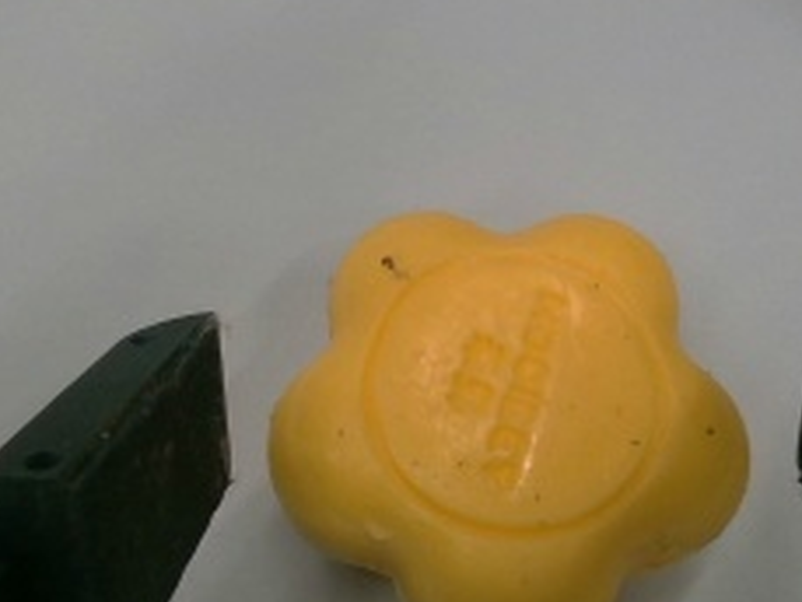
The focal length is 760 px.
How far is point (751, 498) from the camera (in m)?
0.127
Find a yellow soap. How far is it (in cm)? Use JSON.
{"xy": [509, 442], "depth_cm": 9.4}
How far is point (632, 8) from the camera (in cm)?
16.9
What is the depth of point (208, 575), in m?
0.121
